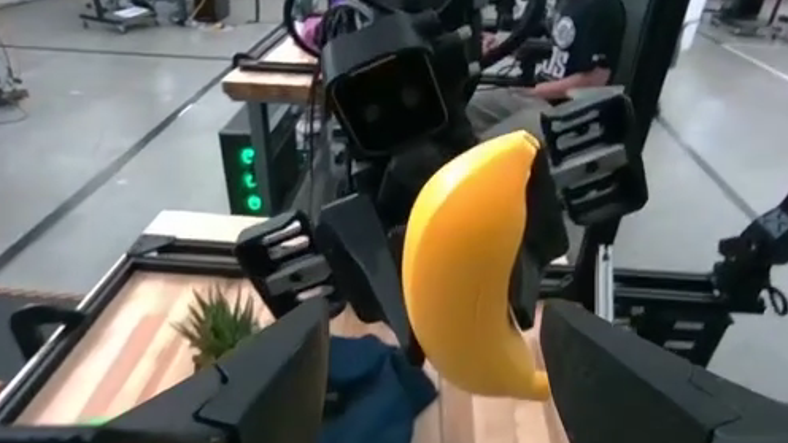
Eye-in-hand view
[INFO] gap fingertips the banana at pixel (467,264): 3 centimeters.
